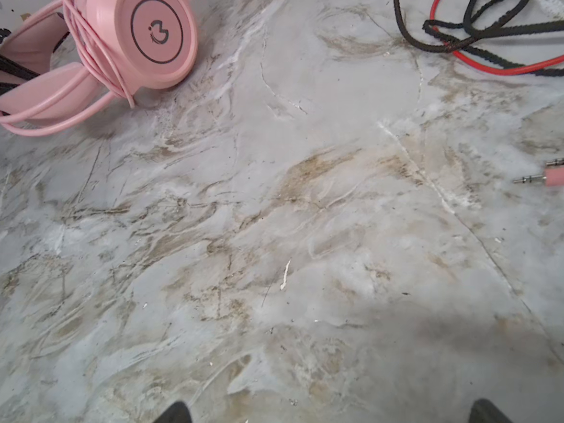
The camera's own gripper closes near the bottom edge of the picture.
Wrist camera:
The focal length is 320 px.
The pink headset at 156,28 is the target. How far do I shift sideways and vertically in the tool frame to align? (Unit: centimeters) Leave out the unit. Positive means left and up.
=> (16.1, 11.2)
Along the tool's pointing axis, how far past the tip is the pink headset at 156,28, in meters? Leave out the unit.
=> 0.296
